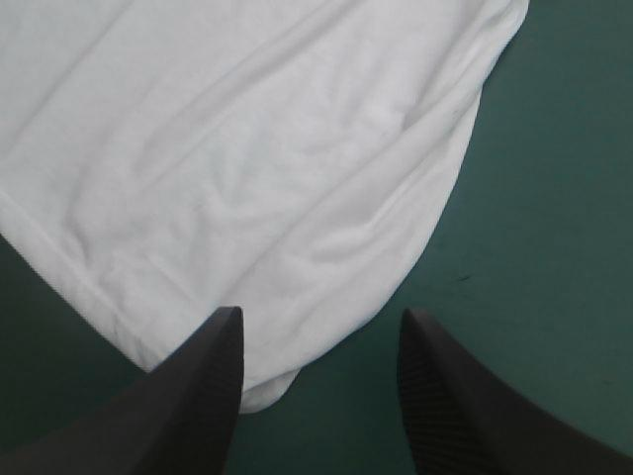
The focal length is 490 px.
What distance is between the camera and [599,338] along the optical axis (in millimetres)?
260

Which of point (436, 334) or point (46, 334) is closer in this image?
point (436, 334)

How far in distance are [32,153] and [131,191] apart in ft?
0.251

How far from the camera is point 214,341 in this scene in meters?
0.098

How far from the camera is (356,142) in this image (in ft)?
0.974

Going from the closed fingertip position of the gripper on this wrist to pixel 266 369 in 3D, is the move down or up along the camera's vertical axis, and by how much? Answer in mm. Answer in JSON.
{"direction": "down", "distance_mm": 55}

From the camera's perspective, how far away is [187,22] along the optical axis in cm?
33.3

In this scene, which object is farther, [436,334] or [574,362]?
[574,362]

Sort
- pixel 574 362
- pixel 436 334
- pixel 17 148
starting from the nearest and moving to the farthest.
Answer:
pixel 436 334, pixel 574 362, pixel 17 148

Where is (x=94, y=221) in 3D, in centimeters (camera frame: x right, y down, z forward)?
(-13.9, 0.4, 31.0)

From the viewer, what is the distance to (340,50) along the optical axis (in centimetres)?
31.1

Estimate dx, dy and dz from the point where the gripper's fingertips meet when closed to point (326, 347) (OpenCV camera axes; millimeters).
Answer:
(5, 43, 154)

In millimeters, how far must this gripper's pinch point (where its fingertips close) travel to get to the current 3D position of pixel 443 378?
41

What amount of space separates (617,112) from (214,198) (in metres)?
0.242

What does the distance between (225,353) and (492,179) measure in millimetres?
226

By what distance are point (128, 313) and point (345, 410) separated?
5.50 inches

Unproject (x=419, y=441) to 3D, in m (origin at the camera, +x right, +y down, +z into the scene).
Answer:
(0.022, 0.047, 0.102)

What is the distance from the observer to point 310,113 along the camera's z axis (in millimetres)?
304

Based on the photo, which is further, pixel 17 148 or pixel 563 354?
pixel 17 148

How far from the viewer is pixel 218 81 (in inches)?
12.60

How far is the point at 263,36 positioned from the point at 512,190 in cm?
18.4

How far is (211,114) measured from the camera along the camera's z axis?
0.315 m

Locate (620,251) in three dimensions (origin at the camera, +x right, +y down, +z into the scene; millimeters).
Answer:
(165, 20, 267)

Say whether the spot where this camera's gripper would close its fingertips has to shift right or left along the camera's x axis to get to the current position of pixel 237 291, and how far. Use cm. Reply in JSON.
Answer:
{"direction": "left", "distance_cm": 4.7}

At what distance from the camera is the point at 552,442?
0.068 m

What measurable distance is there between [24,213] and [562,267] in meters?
0.328

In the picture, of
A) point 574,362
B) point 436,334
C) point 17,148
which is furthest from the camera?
point 17,148
